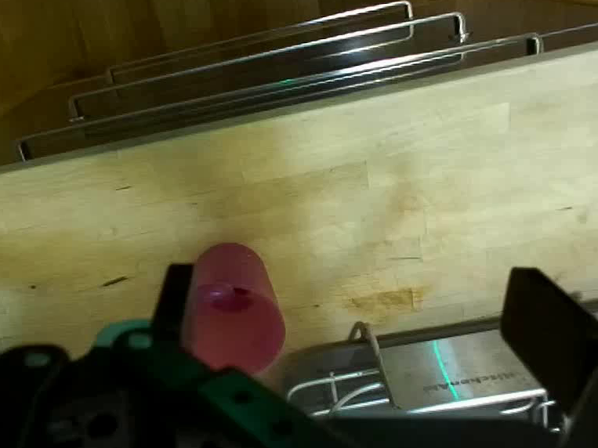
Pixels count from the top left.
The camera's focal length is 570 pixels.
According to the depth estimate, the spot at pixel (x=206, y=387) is 92 mm from the camera.
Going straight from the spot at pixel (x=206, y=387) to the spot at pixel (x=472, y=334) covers 374 mm.
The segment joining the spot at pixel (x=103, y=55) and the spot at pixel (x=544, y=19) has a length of 949 mm.
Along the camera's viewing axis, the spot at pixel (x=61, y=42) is 1232 mm out.
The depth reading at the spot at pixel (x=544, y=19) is 620 mm.
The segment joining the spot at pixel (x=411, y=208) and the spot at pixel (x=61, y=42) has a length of 1068 mm.
